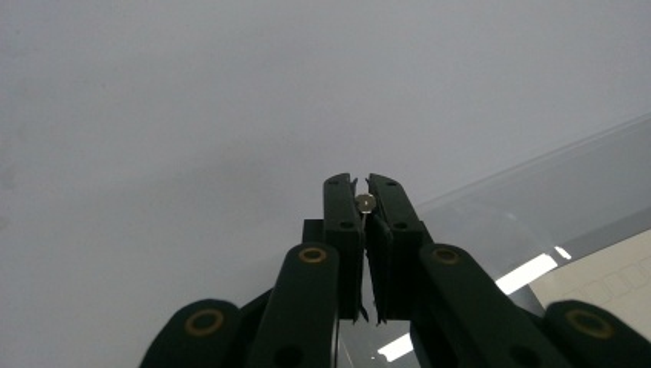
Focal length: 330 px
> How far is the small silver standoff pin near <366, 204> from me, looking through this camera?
About 9.7 centimeters.
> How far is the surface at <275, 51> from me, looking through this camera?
About 18.0 centimeters.
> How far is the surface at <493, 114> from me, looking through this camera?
About 17.9 centimeters.
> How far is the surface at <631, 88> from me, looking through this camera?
About 19.2 centimeters.
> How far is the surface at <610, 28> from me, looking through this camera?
About 20.6 centimeters.
